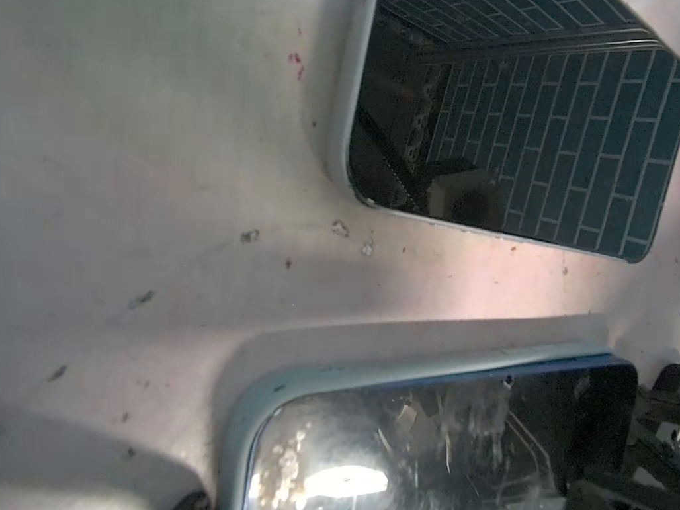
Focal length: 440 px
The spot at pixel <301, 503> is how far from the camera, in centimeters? 10.2 centimeters
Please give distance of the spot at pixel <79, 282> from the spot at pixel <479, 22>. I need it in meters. 0.098 meters
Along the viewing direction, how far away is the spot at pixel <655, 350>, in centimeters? 20.1 centimeters
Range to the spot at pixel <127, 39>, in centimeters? 7.7 centimeters
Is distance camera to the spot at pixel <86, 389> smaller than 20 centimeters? yes
